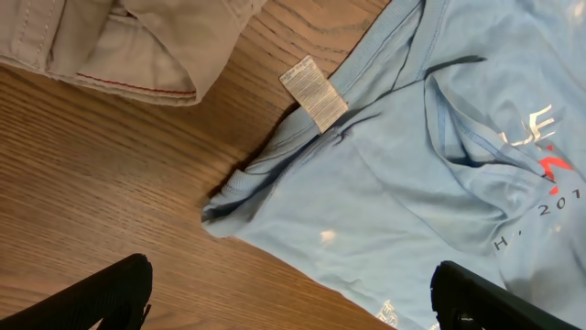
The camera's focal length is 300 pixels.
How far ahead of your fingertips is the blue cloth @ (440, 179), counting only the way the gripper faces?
Roughly 15.2 centimetres ahead of the tips.
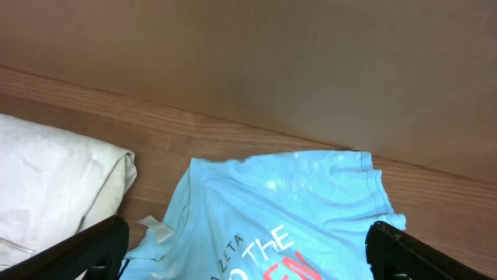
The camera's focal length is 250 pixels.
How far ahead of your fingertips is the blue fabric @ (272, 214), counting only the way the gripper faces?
Roughly 24.2 centimetres ahead of the tips.
